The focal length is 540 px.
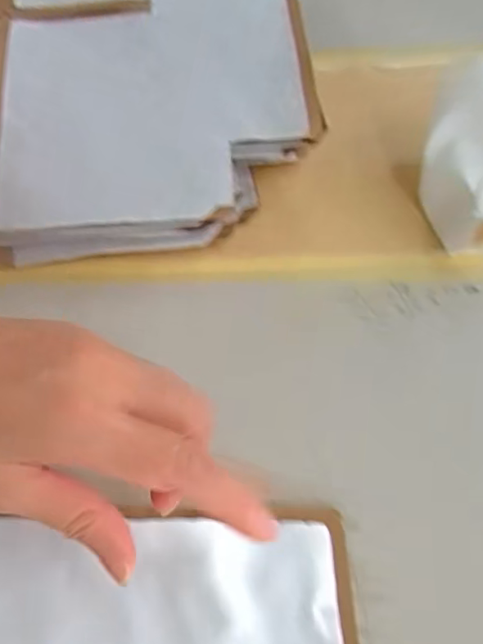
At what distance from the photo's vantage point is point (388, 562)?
0.25 meters

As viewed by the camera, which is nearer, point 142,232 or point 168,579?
point 168,579

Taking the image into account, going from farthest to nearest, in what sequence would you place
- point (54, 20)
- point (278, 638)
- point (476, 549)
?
point (54, 20), point (476, 549), point (278, 638)

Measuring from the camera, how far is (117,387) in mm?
184

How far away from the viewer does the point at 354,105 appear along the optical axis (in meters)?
0.40

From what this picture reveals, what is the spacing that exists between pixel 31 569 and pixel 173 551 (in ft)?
0.22

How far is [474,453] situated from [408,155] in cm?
19.0

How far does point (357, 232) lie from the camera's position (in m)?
0.34

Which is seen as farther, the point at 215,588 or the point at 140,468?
the point at 215,588

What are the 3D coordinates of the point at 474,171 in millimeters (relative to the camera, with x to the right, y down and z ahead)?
(129, -80, 347)

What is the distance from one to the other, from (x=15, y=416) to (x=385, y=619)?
0.617ft

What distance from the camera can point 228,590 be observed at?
23.0 cm

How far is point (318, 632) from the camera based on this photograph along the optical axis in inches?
8.94

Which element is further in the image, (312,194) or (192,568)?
(312,194)

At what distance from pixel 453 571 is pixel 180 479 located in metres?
0.16

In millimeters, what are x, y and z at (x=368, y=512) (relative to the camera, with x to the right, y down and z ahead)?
(62, 95, 262)

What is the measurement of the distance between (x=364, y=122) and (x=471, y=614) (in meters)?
0.30

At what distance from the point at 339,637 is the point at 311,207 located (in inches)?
9.49

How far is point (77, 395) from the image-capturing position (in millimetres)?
173

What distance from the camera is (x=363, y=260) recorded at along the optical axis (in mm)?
336

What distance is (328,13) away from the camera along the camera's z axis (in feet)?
1.64

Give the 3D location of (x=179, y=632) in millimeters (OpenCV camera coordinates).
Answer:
(-27, 140, 221)

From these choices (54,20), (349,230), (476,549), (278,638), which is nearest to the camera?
(278,638)
